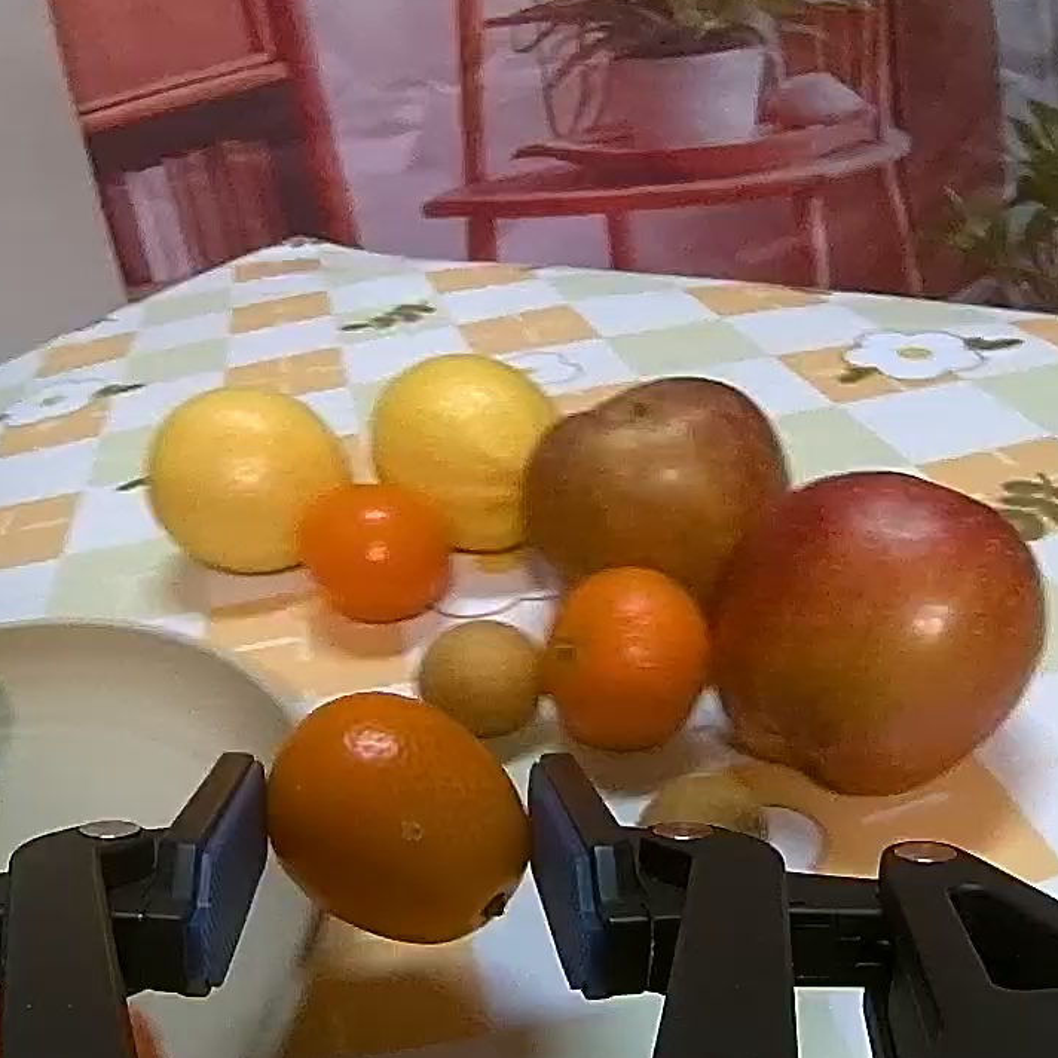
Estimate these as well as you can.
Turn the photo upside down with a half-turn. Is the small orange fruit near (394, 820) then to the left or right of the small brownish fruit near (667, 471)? right
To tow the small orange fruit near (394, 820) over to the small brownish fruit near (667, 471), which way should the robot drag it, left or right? right
